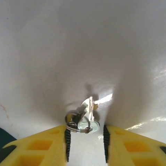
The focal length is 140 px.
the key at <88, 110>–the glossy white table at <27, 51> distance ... 4.8 cm
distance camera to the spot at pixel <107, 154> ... 8.3 cm
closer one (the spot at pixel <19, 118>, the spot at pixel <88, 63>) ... The spot at pixel <88, 63>
